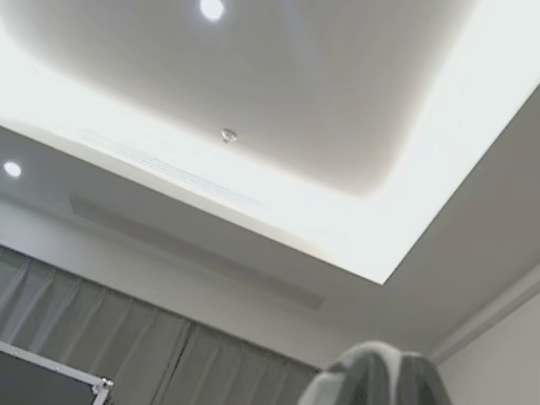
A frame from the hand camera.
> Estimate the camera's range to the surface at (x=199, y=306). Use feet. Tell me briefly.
Roughly 12.8ft from the viewpoint.
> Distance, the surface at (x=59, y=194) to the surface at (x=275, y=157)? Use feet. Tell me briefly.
It's about 4.7ft.
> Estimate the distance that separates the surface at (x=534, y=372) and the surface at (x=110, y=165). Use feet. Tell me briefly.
Best guess: 7.3ft.
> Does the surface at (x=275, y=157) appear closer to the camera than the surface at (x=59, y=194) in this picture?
Yes.
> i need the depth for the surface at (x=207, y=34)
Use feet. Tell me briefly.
8.5ft, roughly.
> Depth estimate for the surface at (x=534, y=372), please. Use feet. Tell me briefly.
Maybe 7.4ft.
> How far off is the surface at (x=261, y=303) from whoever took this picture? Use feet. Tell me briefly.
I'd say 13.1ft.
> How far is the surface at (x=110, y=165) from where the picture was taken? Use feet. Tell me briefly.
Maybe 11.0ft.
